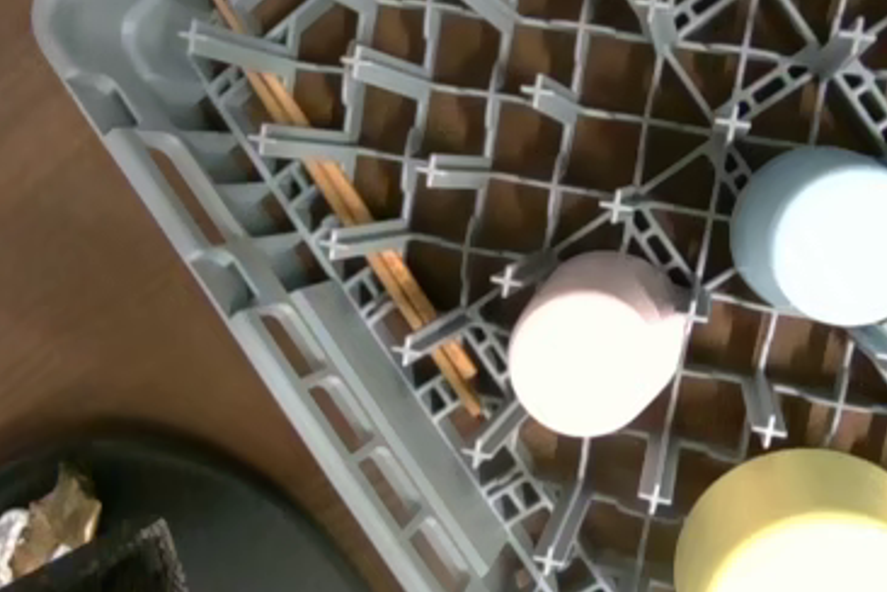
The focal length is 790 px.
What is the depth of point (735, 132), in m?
0.365
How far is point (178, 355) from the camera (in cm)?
45.5
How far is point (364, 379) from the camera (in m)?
0.384
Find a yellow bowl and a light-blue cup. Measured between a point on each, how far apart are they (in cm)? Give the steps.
Yellow bowl: at (808, 547), depth ≈ 30.5 cm
Light-blue cup: at (834, 236), depth ≈ 27.6 cm
Gap in the image plane ≈ 11.9 cm
Depth gap = 30.5 - 27.6 = 2.9 cm
Total distance = √(gap in the image plane² + depth gap²) = √(11.9² + 2.9²) = 12.2 cm
